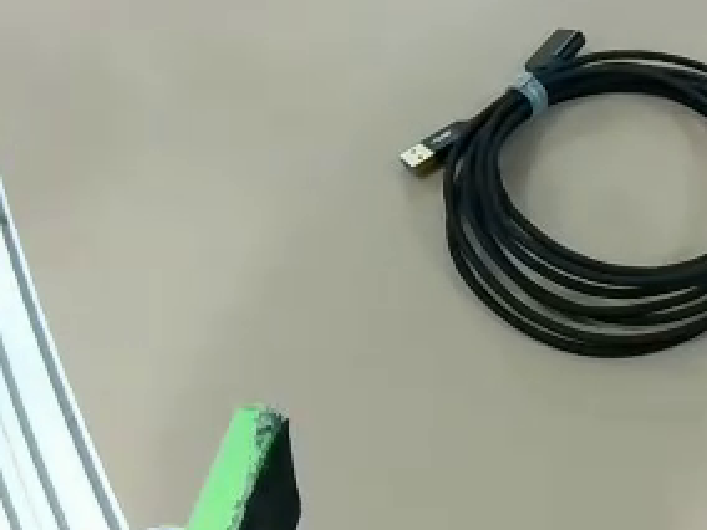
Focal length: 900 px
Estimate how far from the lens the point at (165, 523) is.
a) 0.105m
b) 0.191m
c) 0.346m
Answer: c
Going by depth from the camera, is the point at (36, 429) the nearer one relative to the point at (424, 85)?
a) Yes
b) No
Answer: b
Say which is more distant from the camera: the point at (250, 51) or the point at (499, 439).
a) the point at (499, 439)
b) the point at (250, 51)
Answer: b
